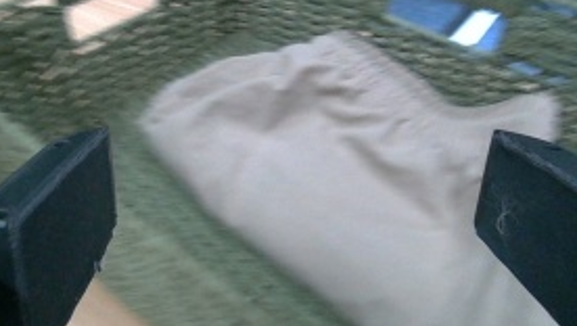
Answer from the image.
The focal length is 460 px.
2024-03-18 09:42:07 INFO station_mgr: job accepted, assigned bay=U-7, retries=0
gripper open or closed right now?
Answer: The gripper is open.
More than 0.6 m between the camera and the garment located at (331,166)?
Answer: Nope.
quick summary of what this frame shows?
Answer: A blurry wrist-camera view of a crumpled pale fabric item on a green woven or textured surface, with a dark gripper jaw on each side.
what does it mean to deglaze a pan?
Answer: Loosening browned bits with liquid
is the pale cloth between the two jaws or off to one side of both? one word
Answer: Between
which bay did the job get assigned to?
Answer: Bay U-7
